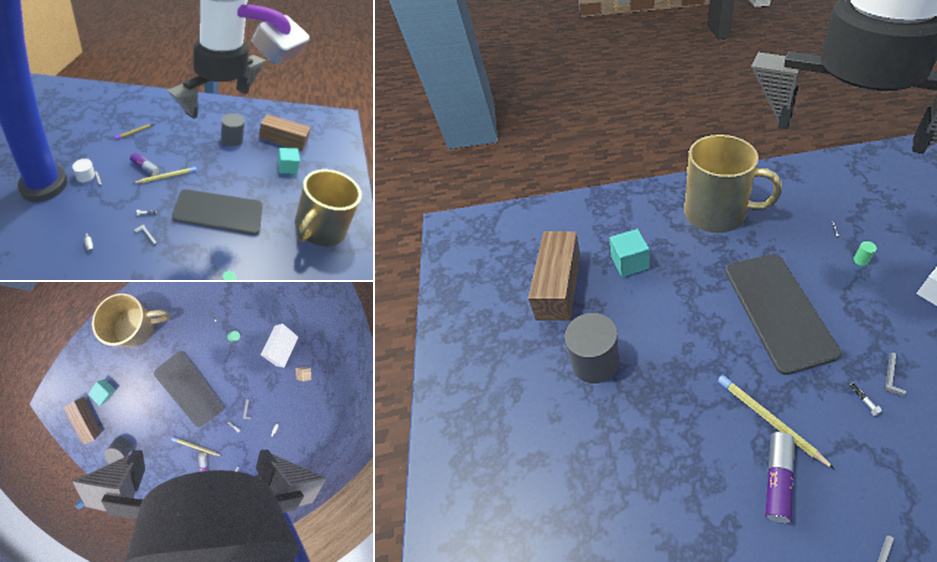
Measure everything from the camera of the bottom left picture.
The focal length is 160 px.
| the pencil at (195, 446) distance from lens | 14.7 in. |
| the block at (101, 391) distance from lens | 11.5 in. |
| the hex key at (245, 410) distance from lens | 13.5 in. |
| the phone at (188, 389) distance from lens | 12.7 in. |
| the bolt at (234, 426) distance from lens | 14.0 in. |
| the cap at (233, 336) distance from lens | 10.5 in. |
